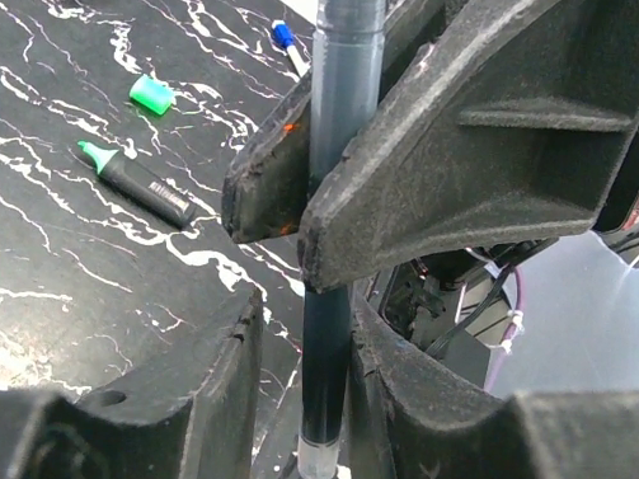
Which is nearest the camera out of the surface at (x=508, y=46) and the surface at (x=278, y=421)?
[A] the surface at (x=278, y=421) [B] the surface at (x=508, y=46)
B
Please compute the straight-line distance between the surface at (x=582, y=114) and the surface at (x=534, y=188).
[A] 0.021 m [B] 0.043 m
A
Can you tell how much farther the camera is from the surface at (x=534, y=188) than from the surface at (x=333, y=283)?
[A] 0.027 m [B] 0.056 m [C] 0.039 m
C
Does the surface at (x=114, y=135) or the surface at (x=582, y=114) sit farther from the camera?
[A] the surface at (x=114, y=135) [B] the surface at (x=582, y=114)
A
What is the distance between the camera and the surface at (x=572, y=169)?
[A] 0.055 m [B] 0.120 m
B
